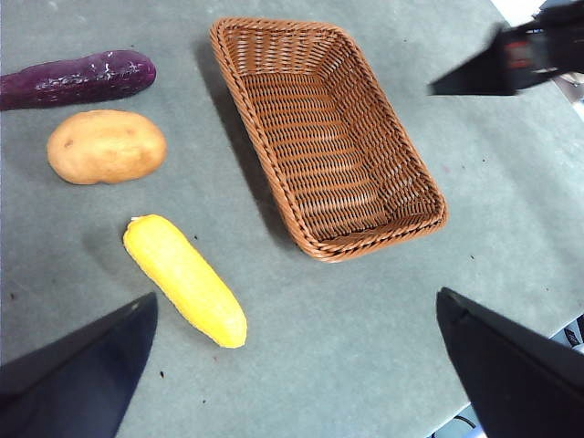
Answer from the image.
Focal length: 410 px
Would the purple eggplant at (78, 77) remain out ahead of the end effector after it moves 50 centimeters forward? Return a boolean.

False

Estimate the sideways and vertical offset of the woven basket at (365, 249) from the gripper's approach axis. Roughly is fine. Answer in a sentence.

To center the woven basket at (365, 249) on the tool axis, the gripper moves 6 centimeters right and 9 centimeters down.

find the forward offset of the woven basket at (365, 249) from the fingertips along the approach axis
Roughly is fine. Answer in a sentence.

Moving straight along its axis, the tool tip reaches the level of the woven basket at (365, 249) after 23 centimeters.

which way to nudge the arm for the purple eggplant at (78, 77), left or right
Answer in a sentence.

Measured against the claw, the purple eggplant at (78, 77) lies left.

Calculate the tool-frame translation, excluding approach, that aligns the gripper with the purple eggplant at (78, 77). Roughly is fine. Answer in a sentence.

To line the gripper up with the purple eggplant at (78, 77) in its own frame, it should move 20 centimeters left and 6 centimeters up.

